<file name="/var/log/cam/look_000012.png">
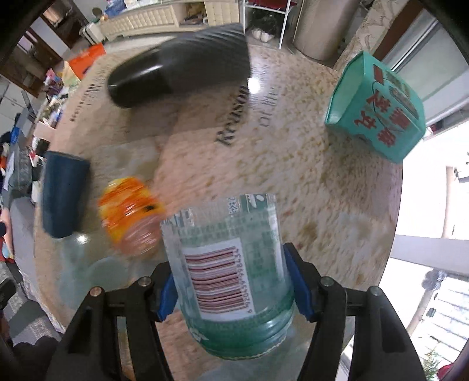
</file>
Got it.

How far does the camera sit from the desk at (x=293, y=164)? 17.8 centimetres
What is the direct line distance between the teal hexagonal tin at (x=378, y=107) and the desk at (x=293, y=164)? 10.6 centimetres
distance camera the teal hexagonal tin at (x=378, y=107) 10.3 centimetres
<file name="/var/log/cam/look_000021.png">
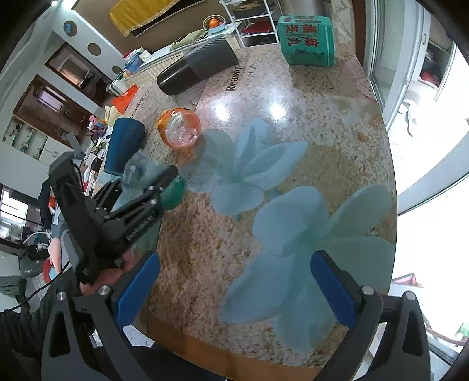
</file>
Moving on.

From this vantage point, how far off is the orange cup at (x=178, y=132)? 24.4 centimetres
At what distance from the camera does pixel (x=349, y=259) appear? 16.3 centimetres
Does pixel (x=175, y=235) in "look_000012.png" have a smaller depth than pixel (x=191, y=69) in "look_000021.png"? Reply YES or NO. YES
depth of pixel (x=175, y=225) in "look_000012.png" 7.2 centimetres
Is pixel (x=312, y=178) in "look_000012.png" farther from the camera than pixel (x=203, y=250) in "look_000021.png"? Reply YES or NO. NO
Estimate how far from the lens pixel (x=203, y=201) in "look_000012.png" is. 18.0 centimetres
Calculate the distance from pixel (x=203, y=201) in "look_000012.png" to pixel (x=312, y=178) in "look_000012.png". 11.5 centimetres
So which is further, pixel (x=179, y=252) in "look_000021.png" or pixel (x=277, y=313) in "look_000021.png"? pixel (x=179, y=252) in "look_000021.png"
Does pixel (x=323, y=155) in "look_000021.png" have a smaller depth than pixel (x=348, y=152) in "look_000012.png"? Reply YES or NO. NO
